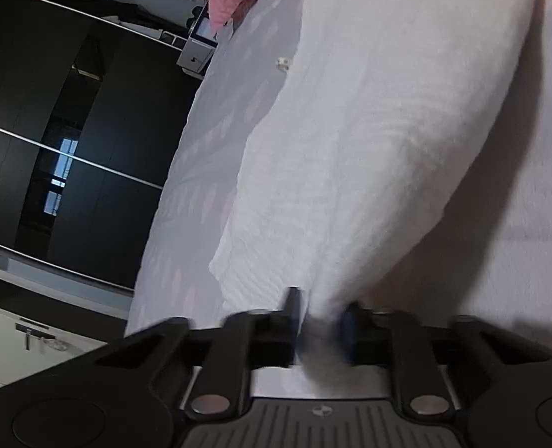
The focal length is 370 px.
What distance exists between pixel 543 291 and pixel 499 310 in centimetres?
2.1

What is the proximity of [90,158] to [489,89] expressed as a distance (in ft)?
7.149

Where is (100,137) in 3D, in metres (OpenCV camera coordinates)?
(-1.022, -0.479, 1.935)

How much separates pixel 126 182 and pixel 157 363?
213.9 cm

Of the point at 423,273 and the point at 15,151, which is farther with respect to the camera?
the point at 15,151

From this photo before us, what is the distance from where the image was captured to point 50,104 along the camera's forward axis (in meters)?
1.828

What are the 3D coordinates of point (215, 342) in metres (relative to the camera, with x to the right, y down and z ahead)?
(-0.016, 0.030, 0.089)

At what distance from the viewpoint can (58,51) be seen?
1.797 meters

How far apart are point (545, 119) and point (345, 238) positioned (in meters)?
0.104

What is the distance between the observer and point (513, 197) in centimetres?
13.4

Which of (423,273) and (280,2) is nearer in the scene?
(423,273)

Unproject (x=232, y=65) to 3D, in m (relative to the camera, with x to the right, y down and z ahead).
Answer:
(-0.106, -0.356, 0.788)

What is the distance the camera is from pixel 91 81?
1.907m

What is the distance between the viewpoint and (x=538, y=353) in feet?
0.211

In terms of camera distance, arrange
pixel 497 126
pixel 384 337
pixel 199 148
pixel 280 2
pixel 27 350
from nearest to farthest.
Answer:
pixel 384 337 → pixel 497 126 → pixel 280 2 → pixel 199 148 → pixel 27 350

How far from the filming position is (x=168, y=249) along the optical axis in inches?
33.09

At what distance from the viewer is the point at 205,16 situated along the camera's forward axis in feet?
4.476

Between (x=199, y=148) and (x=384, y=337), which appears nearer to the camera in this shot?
(x=384, y=337)

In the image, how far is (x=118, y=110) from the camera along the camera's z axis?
194.3 centimetres

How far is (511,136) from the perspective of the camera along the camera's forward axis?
141 millimetres

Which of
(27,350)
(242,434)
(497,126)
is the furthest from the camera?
(27,350)

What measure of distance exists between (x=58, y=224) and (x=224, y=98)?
1699mm

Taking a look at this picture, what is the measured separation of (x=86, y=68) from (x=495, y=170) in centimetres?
232.2
